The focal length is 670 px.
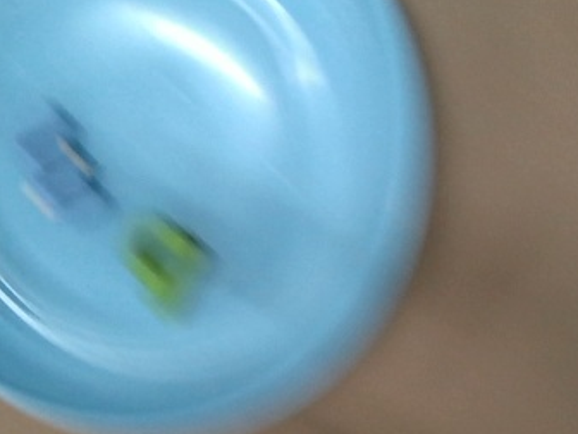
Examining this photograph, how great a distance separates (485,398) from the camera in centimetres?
22.7

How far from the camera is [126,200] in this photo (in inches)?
9.48

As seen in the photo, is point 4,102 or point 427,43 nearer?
point 427,43

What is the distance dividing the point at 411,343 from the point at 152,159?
111 millimetres

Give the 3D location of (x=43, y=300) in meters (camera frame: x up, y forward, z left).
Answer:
(-0.031, 0.250, 0.090)

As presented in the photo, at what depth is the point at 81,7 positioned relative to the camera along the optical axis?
237 mm

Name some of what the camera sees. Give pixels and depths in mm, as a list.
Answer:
- green letter (166, 260): 237 mm
- blurred blue letter (62, 171): 244 mm

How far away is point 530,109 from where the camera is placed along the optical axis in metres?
0.21

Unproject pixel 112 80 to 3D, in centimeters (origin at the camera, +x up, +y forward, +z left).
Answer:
(4.6, 23.8, 6.0)

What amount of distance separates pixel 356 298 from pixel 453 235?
40 millimetres

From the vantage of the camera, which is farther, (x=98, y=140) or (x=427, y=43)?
(x=98, y=140)

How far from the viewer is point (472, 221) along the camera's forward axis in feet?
0.73

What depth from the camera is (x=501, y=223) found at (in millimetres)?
220

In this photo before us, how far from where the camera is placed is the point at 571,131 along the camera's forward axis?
212 millimetres

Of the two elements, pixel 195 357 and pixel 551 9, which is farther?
pixel 195 357

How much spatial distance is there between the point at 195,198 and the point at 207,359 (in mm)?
56

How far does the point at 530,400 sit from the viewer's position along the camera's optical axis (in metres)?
0.22

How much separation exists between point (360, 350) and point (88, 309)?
0.10m
